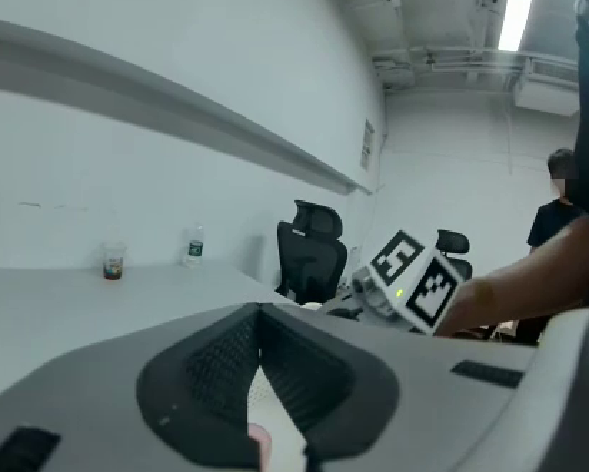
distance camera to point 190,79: 0.581 m.
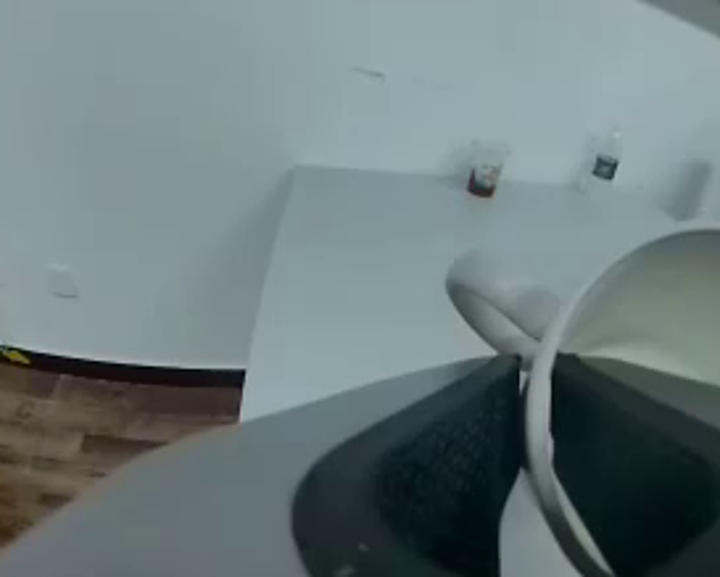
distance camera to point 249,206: 0.995 m.
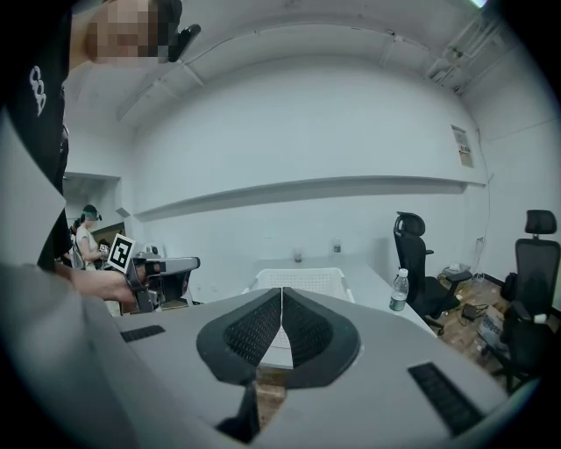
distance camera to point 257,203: 1.327 m.
